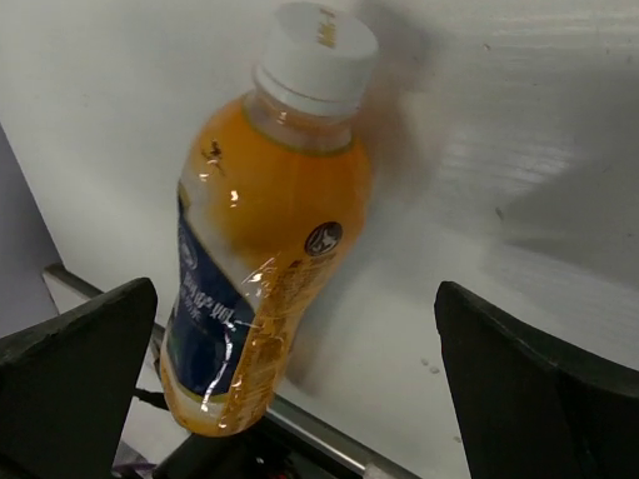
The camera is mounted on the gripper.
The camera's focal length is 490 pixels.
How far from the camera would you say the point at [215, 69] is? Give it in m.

0.202 m

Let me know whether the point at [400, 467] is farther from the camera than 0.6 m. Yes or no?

No

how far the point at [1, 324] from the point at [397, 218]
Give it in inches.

19.3 in

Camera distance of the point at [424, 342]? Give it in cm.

20.2 cm

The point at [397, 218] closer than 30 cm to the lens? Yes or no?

Yes

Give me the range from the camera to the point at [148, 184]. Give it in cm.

28.6 cm

